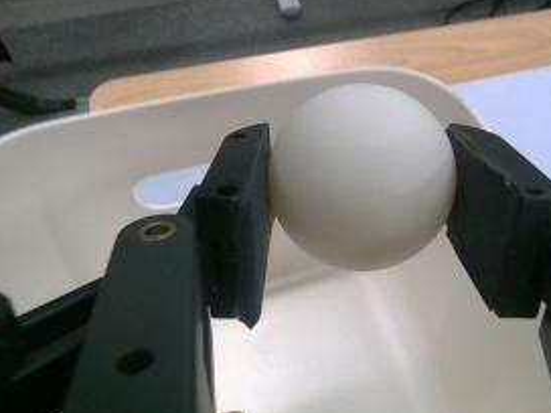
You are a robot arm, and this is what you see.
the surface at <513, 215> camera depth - 7.5 centimetres
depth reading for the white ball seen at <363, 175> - 9.7 centimetres
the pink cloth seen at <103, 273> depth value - not in the image
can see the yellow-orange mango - no
